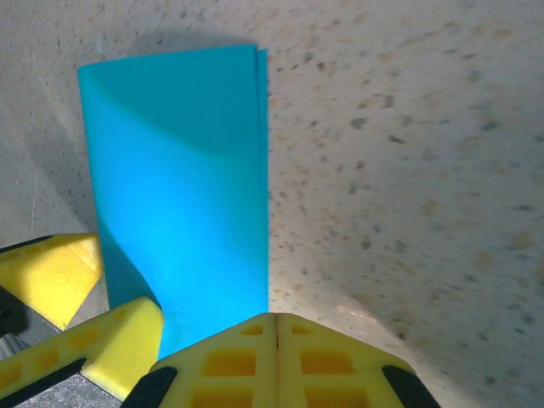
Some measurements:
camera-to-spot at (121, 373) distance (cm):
12
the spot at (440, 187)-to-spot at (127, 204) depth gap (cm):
6
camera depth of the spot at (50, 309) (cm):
20
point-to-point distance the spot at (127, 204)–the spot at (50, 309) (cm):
11
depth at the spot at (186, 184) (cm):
13
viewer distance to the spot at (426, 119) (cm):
8
